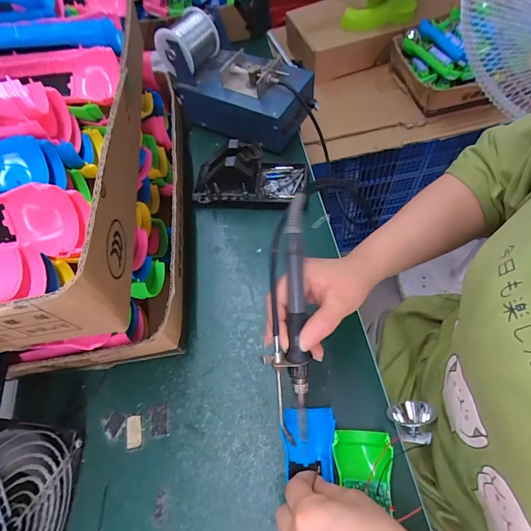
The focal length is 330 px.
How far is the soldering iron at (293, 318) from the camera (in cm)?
26.7
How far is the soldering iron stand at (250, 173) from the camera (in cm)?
45.6
